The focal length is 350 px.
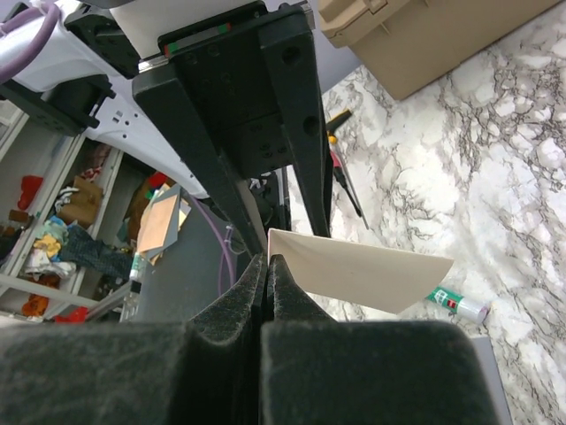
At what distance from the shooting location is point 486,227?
1.276 ft

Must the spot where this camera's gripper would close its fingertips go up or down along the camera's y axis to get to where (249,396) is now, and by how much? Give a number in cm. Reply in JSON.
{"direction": "down", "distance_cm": 1.7}

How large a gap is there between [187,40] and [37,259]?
7.274 feet

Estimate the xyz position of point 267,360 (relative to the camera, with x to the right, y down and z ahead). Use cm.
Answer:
(-0.2, 1.4, 3.2)

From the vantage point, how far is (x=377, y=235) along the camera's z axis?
0.49 meters

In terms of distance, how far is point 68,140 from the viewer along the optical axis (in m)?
2.48

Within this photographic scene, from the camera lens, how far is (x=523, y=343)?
0.32m

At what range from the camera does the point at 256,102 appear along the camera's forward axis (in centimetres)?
16.8

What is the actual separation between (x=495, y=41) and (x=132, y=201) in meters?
3.03

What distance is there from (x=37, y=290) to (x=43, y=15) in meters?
2.01

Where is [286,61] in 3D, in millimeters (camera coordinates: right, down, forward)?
(0, -62, 139)

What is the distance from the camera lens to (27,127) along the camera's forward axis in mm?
2517

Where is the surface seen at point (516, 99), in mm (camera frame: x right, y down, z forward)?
(291, -146, 433)

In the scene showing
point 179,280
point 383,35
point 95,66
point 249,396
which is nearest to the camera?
point 249,396

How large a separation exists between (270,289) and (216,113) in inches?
4.03

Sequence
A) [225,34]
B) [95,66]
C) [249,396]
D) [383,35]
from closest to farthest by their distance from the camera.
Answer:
[249,396] → [225,34] → [95,66] → [383,35]

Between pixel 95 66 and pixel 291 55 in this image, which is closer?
pixel 291 55

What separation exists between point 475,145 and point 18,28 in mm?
513

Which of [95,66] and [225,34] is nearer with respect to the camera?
[225,34]

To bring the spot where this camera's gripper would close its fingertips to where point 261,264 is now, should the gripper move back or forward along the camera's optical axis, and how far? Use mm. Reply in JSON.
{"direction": "back", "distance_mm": 22}

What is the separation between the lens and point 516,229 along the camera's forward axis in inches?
14.42

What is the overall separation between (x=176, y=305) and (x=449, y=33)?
0.71 m

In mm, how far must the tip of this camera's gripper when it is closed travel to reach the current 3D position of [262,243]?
37

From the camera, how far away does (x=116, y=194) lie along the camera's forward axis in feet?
9.64

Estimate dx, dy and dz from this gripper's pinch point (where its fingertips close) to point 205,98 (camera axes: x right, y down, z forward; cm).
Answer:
(-3.1, -7.4, 1.2)

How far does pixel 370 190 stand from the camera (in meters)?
0.53

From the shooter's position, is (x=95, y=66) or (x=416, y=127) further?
(x=416, y=127)
